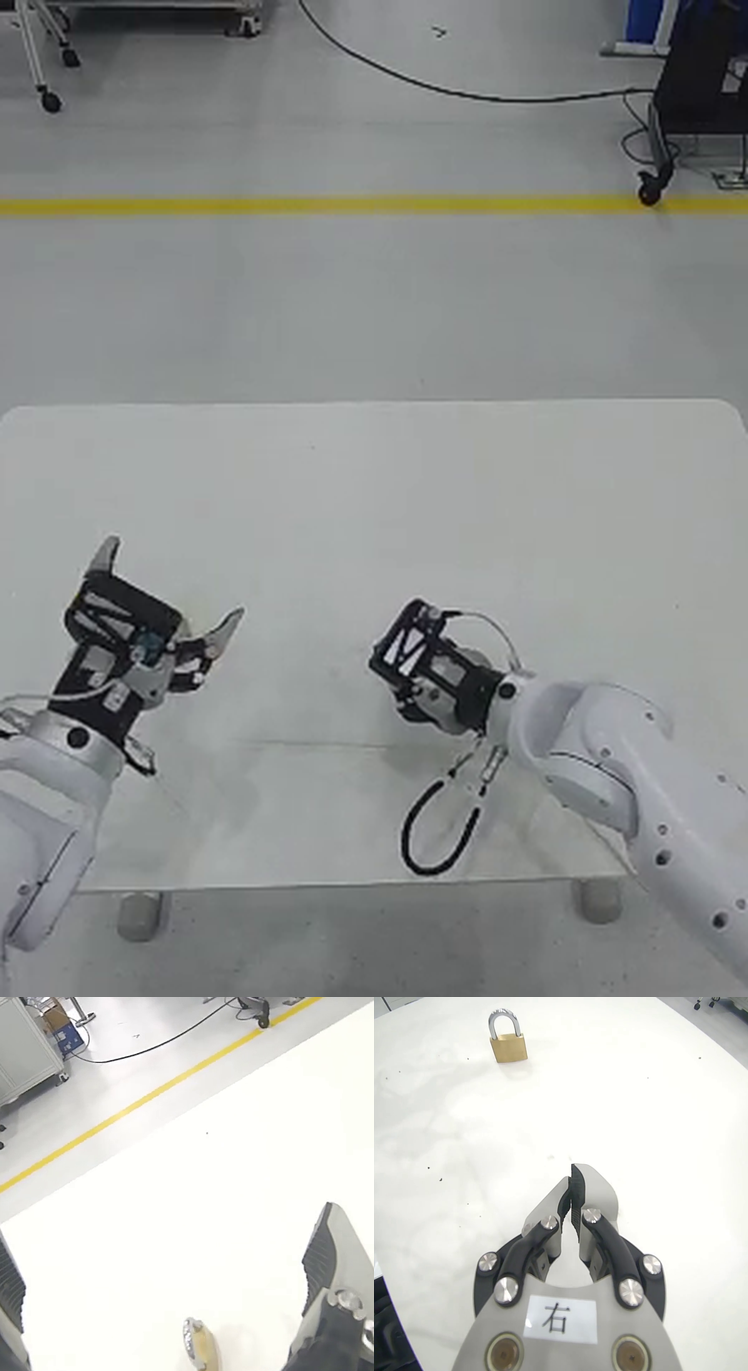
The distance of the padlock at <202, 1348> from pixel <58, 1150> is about 221 cm.
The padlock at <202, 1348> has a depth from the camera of 26 cm.
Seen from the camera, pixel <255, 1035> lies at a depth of 226 cm.
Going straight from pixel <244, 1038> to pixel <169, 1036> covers 84 cm.
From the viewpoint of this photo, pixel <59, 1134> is 241 cm away.
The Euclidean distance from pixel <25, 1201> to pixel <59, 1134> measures 66 cm.
